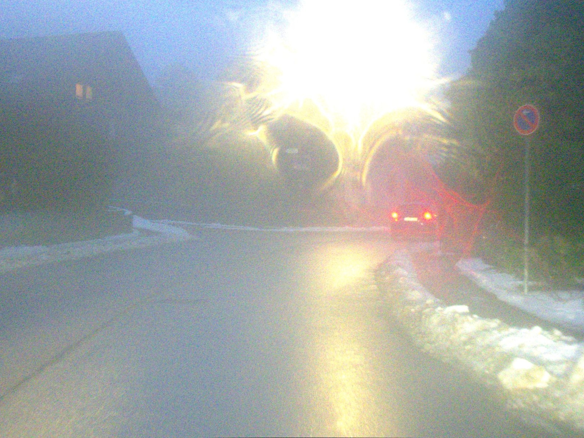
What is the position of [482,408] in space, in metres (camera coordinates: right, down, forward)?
(1.40, 1.38, 9.17)

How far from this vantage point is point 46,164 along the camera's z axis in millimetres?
30526

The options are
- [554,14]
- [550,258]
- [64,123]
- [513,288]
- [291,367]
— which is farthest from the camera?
[64,123]

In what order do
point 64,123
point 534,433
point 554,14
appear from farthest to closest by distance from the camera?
point 64,123
point 554,14
point 534,433

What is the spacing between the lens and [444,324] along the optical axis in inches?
512

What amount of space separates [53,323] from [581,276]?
25.3 ft

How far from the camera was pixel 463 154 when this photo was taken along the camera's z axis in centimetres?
2873

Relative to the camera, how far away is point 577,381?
9117 millimetres

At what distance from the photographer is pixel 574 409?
341 inches

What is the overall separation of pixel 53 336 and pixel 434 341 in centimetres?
396

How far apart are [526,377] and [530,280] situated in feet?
34.3

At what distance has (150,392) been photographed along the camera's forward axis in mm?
9469

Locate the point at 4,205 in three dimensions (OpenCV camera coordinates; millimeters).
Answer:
(-7018, -330, 30660)

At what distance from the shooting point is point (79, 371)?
10607 mm

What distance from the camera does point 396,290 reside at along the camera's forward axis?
63.2 ft

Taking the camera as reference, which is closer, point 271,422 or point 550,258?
point 271,422

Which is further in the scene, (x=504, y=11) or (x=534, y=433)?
(x=504, y=11)

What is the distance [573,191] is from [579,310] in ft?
10.7

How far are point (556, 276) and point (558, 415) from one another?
31.6 feet

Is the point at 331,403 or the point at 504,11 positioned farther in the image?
the point at 504,11

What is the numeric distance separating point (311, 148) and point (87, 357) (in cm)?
4729

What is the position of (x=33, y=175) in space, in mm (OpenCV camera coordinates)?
(-6276, -1042, 30386)

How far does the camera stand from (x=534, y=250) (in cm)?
1754
